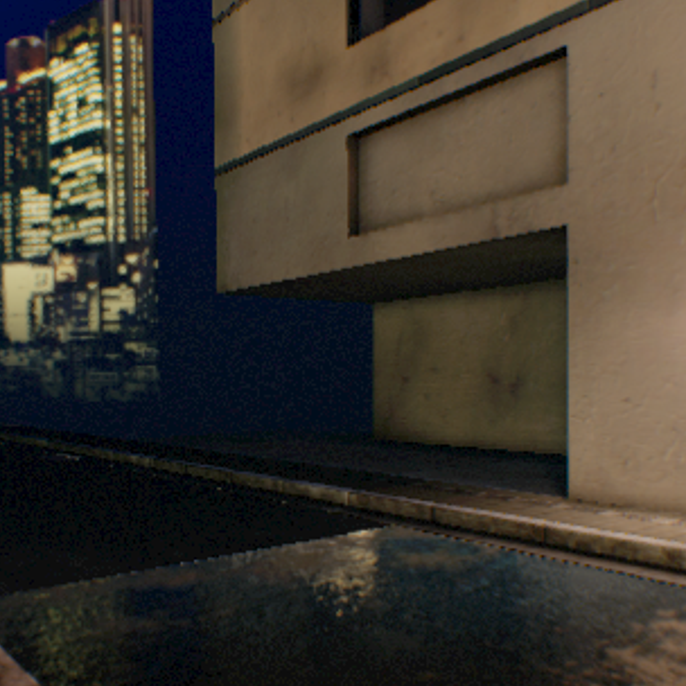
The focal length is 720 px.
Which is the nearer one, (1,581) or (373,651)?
(373,651)

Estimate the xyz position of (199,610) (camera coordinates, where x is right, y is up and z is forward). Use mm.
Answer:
(-1069, -1980, 5085)

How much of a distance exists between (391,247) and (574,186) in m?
2.89

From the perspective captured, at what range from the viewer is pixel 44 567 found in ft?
20.1

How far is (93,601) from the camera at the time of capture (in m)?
5.20

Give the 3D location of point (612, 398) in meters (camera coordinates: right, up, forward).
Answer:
(2.97, -0.68, 8.84)

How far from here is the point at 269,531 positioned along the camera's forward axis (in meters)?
7.90

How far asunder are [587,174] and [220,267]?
25.3ft

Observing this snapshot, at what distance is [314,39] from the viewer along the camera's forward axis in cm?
1278

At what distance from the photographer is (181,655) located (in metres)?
4.21

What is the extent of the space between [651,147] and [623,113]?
21.1 inches

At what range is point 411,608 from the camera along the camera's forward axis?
5330 millimetres

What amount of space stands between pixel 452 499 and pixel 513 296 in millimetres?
7053

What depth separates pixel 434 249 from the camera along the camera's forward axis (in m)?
10.8

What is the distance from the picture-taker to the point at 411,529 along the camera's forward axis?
818 cm

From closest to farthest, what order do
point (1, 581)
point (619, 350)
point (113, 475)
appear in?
1. point (1, 581)
2. point (619, 350)
3. point (113, 475)

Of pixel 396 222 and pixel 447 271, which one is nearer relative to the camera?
pixel 396 222

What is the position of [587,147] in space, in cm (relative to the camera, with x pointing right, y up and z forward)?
(272, 221, 920)

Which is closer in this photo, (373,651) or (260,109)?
(373,651)

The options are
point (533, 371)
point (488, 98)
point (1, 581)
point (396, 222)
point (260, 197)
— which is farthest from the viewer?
point (533, 371)

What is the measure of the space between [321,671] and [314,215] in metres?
9.50

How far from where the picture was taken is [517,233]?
32.2ft

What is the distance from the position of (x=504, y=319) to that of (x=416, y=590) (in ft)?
33.1
